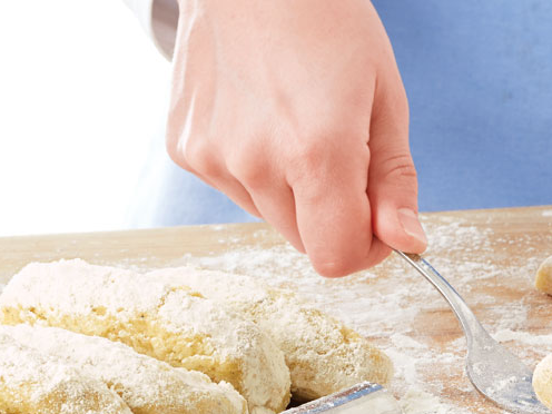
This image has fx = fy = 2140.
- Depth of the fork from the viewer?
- 27.0 inches.
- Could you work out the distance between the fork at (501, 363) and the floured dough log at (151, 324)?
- 4.4 inches.
